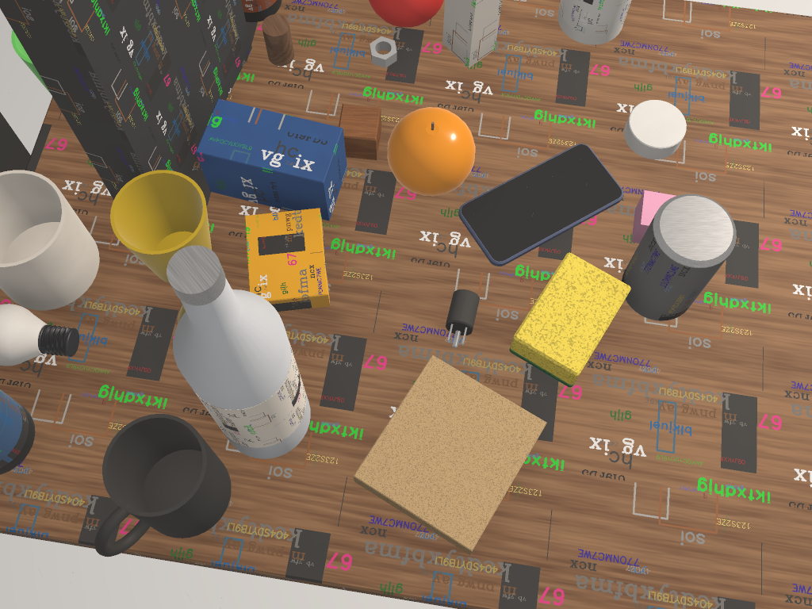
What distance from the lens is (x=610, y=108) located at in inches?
35.83

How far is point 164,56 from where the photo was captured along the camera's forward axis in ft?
2.47

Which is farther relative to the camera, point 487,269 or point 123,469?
point 487,269

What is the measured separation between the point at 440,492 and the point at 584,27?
493 millimetres

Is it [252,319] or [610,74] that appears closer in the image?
[252,319]

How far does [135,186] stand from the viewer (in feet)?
2.55

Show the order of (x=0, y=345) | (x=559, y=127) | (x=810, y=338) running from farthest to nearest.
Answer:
(x=559, y=127), (x=810, y=338), (x=0, y=345)

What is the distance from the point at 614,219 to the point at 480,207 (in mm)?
127

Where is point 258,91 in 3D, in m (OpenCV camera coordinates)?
(-0.149, -0.214, 0.916)

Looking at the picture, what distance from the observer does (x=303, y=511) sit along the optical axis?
2.477ft

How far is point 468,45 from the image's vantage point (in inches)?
35.38

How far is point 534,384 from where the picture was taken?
2.620 feet

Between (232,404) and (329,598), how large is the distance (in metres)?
0.95

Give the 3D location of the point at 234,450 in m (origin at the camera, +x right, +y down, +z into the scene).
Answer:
(-0.146, 0.124, 0.775)

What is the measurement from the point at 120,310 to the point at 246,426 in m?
0.22

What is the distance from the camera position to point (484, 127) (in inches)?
35.46

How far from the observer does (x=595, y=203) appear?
859mm
